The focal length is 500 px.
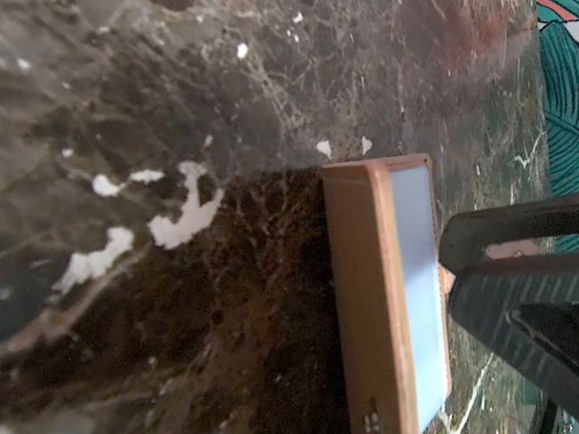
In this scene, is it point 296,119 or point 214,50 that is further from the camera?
point 296,119

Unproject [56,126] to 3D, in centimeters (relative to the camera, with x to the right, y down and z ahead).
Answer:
(-3.7, -1.4, 9.6)

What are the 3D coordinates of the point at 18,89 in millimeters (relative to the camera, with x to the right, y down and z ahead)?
(-41, -19, 92)

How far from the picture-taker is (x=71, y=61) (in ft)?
0.32

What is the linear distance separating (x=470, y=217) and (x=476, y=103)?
18.2 centimetres

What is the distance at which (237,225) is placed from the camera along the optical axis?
0.13m

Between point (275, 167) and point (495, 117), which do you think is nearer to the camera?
point (275, 167)

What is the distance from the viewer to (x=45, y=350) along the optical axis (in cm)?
9.3

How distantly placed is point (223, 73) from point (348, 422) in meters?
0.10

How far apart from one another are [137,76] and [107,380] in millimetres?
54

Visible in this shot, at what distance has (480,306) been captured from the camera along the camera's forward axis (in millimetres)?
124

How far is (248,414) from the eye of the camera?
127mm

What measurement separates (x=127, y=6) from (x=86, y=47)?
0.01m

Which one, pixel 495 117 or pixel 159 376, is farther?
pixel 495 117

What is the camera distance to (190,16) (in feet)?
0.39

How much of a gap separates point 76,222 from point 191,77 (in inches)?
1.56

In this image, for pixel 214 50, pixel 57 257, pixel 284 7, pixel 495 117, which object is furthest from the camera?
pixel 495 117

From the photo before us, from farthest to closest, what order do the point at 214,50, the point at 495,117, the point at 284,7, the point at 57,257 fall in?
the point at 495,117
the point at 284,7
the point at 214,50
the point at 57,257

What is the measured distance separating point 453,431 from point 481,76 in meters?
0.21

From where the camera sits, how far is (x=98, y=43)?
0.10m

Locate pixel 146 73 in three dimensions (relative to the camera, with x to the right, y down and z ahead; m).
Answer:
(-0.027, -0.027, 0.110)

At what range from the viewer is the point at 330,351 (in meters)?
0.16

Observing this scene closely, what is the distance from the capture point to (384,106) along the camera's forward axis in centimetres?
19.8
